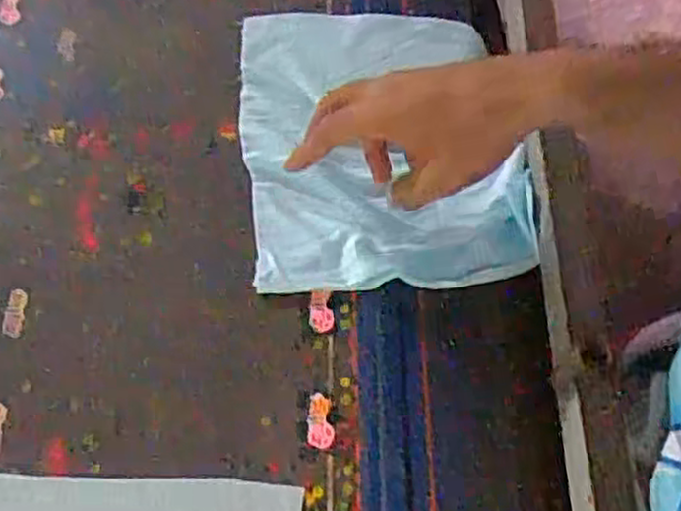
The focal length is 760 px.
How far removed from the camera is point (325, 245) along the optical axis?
1.720ft

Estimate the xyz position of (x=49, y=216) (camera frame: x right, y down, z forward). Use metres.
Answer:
(-0.208, -0.028, 0.555)

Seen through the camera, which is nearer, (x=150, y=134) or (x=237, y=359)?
(x=237, y=359)

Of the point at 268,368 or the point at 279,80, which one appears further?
the point at 279,80

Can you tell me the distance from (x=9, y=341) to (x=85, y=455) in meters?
0.097

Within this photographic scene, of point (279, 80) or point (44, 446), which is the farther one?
point (279, 80)

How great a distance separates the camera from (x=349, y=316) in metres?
0.509

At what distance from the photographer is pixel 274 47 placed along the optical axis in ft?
1.975

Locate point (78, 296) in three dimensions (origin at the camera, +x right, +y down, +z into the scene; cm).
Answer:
(-18.0, 2.8, 53.2)

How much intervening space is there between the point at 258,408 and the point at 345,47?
288 millimetres

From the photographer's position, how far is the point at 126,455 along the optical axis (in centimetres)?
48.3

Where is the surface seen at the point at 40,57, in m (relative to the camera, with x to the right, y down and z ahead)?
(-0.238, -0.158, 0.614)

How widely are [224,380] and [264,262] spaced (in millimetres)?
83

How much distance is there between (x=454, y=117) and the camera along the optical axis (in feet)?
1.411

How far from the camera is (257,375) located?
50.3 cm

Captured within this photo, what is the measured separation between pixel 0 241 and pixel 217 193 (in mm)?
156

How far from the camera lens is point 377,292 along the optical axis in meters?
0.510

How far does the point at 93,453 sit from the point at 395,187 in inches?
9.86

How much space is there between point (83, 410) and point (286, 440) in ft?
0.441

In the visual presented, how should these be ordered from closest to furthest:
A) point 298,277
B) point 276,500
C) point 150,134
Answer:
point 276,500 → point 298,277 → point 150,134

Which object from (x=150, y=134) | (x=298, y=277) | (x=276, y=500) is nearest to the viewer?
(x=276, y=500)

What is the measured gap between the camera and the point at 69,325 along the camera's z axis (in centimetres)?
52.3

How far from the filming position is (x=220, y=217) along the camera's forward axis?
54.3 centimetres
